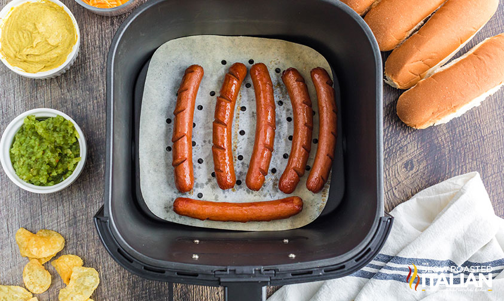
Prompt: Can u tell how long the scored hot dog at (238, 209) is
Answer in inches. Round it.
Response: 5 inches

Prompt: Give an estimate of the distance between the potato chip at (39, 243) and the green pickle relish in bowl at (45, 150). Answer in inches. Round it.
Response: 4 inches

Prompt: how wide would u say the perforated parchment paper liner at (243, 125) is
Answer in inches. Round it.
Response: 8 inches

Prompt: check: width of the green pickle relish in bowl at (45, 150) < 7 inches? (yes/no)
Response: yes

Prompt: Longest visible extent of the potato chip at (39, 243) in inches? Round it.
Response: 2 inches

